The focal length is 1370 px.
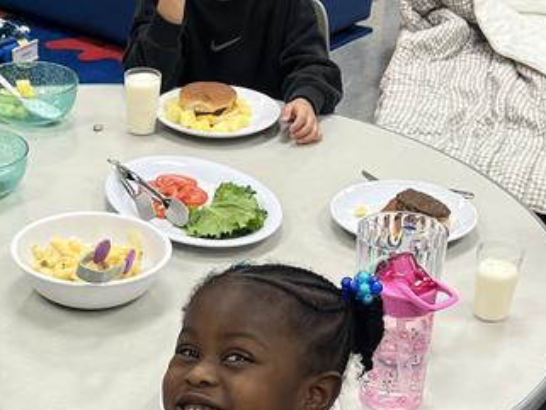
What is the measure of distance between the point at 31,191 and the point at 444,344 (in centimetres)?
74

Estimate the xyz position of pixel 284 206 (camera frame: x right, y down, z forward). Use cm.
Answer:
(2, 0, 222)

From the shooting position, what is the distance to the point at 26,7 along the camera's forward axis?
198 inches

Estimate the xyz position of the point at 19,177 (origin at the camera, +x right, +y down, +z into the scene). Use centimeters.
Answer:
(-41, -5, 220)

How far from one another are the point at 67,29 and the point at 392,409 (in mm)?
3491

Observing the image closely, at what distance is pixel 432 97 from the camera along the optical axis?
13.5 ft

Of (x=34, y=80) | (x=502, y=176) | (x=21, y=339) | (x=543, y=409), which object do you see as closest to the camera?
(x=21, y=339)

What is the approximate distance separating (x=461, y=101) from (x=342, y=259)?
83.4 inches

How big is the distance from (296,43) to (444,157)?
1.71 ft

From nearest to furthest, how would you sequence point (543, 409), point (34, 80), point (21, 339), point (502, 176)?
point (21, 339), point (543, 409), point (34, 80), point (502, 176)

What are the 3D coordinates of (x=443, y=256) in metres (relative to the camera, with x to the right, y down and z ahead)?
(0.23, 0.07, 1.95)

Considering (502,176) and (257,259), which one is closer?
(257,259)

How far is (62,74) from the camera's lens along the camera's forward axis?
251cm

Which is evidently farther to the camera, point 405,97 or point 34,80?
point 405,97

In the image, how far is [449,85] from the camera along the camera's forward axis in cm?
418

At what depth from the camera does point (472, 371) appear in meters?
1.82

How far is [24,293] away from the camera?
1922 millimetres

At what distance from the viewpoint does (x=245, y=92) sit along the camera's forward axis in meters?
2.61

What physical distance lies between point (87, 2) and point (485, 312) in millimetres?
3098

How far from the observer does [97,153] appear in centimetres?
237

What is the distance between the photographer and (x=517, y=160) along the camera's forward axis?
3.76m

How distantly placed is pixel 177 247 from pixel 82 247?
16 cm
